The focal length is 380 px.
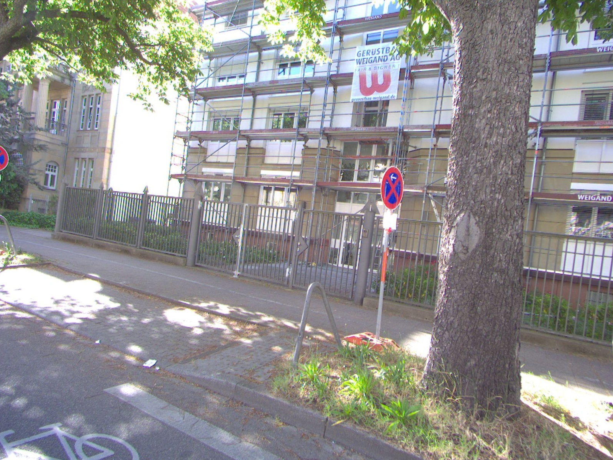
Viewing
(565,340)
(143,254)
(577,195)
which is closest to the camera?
(565,340)

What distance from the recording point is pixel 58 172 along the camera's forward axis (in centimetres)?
2603

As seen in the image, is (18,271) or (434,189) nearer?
(18,271)

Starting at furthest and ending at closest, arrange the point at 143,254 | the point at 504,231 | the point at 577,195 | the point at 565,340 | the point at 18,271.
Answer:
the point at 143,254 → the point at 577,195 → the point at 18,271 → the point at 565,340 → the point at 504,231

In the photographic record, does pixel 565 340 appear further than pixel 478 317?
Yes

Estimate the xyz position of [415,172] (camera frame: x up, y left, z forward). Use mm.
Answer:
(2058, -4078, 14102)

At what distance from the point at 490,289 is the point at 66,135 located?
30.0 meters

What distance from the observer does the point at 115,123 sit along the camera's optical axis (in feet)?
79.5

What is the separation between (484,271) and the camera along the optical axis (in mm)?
3153

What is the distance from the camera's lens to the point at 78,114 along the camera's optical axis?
25.8 metres

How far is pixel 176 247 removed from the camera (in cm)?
1210

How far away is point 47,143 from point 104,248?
16.7 m

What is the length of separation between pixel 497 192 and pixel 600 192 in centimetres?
1078

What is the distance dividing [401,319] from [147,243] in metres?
9.19

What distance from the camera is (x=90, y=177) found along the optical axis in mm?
24978

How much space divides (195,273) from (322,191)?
6761mm

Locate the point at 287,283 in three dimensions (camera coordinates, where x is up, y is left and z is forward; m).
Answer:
(-1.30, 0.48, 9.49)

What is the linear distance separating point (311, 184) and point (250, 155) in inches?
176

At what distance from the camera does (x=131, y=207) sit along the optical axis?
25.7 m

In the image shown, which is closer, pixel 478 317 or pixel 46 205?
pixel 478 317

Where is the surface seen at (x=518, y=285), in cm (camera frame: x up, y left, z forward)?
(-46, -180, 316)

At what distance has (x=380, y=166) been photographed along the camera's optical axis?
16.7 metres

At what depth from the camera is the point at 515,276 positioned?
3.13 metres
